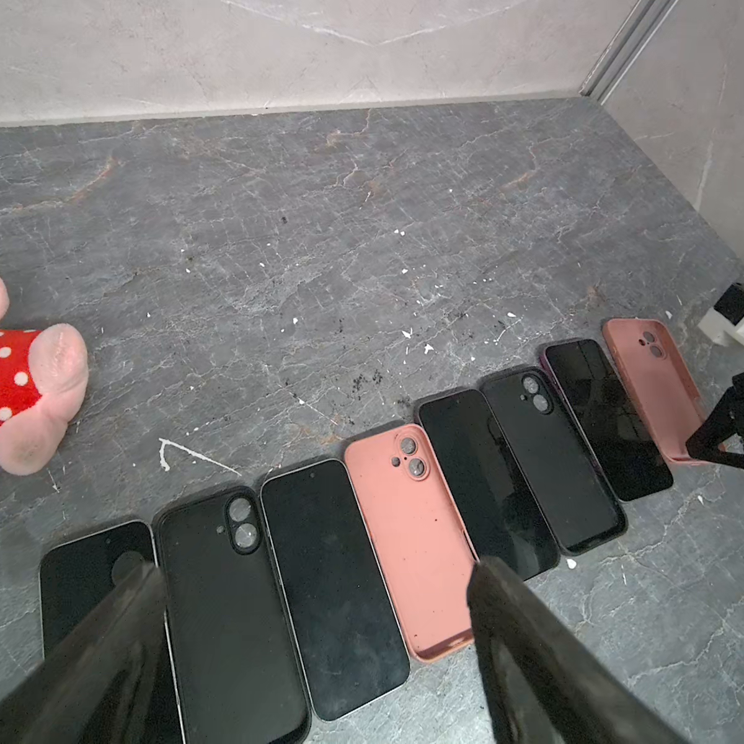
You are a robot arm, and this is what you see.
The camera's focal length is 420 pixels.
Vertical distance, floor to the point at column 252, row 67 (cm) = 3.3
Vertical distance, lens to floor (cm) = 33.1
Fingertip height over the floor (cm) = 22.5
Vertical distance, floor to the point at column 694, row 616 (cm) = 0.0
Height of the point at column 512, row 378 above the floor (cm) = 0.0
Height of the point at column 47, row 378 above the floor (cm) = 6.4
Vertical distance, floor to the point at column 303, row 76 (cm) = 2.1
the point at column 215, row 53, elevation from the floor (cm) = 4.8
